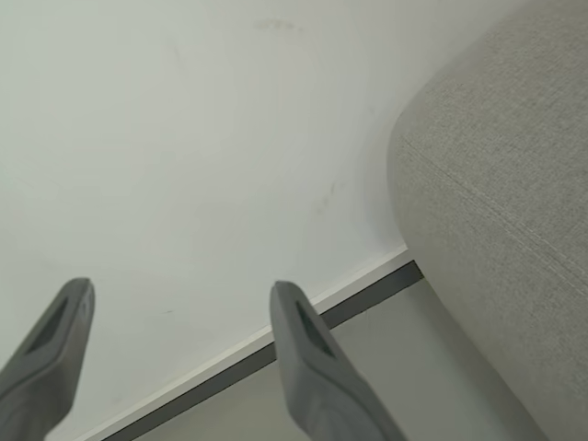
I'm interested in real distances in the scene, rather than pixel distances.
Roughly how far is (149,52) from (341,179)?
292 mm

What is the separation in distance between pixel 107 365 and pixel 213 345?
0.18 metres

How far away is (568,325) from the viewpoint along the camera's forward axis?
0.851ft

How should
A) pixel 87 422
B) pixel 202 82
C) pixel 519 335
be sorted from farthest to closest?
pixel 87 422, pixel 202 82, pixel 519 335

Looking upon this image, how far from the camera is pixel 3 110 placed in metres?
0.48

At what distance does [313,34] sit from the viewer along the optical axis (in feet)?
1.76

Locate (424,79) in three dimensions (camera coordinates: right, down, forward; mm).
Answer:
(149, -165, 594)

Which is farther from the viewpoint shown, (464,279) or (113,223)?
(113,223)

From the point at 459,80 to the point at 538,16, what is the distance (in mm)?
66

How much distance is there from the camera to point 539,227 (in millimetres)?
285

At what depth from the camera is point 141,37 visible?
490mm

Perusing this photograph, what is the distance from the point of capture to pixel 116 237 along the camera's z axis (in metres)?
0.59

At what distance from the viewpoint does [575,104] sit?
1.006 ft

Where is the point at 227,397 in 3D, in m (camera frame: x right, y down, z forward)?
(-0.113, 0.309, 0.759)

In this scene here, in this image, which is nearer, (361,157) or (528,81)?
(528,81)

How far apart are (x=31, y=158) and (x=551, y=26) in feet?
1.72

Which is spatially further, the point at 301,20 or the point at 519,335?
the point at 301,20

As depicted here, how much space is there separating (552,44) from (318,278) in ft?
1.41

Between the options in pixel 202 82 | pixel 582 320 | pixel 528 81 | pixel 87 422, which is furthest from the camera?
pixel 87 422

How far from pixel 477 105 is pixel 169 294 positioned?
468 millimetres

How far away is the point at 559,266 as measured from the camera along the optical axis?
0.881 ft

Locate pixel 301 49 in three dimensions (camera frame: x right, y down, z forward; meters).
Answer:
(0.005, -0.193, 0.541)

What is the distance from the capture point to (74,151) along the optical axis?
0.53 metres
